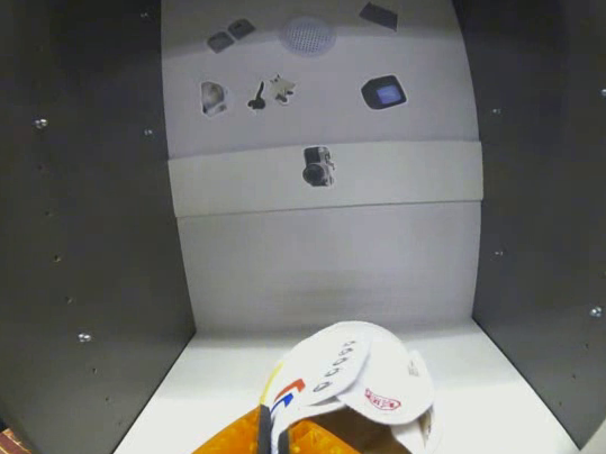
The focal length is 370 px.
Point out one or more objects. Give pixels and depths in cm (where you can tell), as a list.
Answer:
- smooth grey shoe cabinet [52, 176]: 19.1 cm
- white fabric shoe [360, 383]

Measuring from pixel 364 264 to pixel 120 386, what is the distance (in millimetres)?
276

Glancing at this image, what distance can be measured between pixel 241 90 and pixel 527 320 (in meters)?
0.38

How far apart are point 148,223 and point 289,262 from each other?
154 millimetres

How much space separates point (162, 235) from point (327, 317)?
209 millimetres

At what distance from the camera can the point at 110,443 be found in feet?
0.65

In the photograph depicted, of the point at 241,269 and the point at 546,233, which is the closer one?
the point at 546,233

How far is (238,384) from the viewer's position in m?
0.30

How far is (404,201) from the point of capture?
376 millimetres

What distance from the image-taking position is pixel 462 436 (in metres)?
0.21

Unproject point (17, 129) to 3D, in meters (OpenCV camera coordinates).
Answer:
(-0.161, -0.069, 0.158)

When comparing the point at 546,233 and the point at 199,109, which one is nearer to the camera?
the point at 546,233

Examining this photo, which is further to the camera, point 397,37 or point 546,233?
point 397,37

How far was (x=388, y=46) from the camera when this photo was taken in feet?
1.14

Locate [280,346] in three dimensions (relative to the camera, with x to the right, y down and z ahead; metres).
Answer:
(-0.023, 0.145, 0.371)

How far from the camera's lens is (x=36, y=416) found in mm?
140

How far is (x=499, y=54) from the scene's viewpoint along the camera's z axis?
273 mm

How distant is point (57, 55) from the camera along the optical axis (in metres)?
0.19
